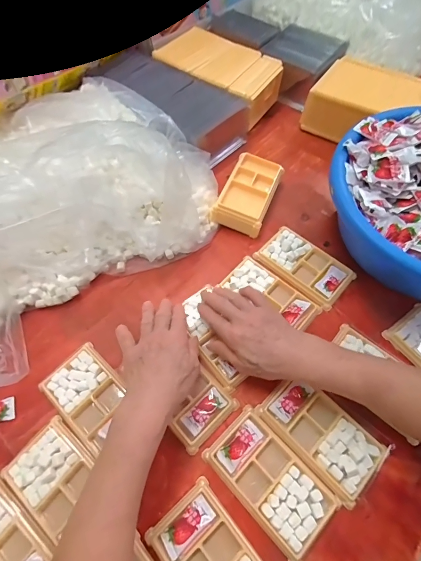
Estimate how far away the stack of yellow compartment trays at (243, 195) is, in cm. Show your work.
Edges: (260, 157), (230, 229)
Physical size ≈ 13.2 cm
Size in pixels = √((260 − 230)² + (229 − 157)²) = 78 px
Focal length ≈ 320 px
Depth = focal length × physical size / size in pixels = 320 × 13.2 / 78 = 54.2 cm
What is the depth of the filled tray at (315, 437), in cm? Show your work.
Edges: (279, 385), (369, 480)
Physical size ≈ 15.5 cm
Size in pixels = √((369 − 279)² + (480 − 385)²) = 131 px
Depth = focal length × physical size / size in pixels = 320 × 15.5 / 131 = 37.9 cm
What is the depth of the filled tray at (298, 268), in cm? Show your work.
Edges: (268, 240), (341, 293)
Physical size ≈ 13.9 cm
Size in pixels = √((341 − 268)² + (293 − 240)²) = 90 px
Depth = focal length × physical size / size in pixels = 320 × 13.9 / 90 = 49.4 cm
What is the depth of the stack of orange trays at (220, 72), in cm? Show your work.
Edges: (182, 34), (273, 104)
Physical size ≈ 24.3 cm
Size in pixels = √((273 − 182)² + (104 − 34)²) = 115 px
Depth = focal length × physical size / size in pixels = 320 × 24.3 / 115 = 67.6 cm
